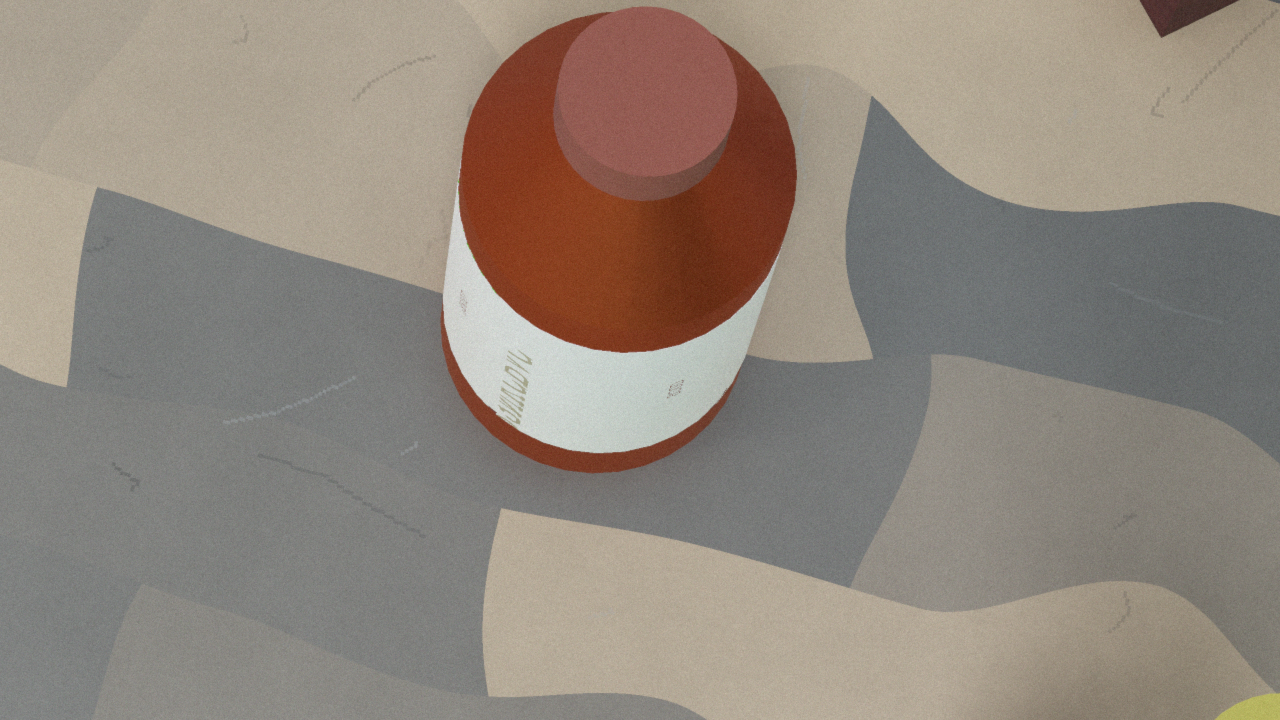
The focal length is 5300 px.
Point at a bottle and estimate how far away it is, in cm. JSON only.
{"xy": [613, 238], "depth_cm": 90.0}
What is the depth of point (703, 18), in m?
1.032
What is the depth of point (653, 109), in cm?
88.1
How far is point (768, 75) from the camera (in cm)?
103.0
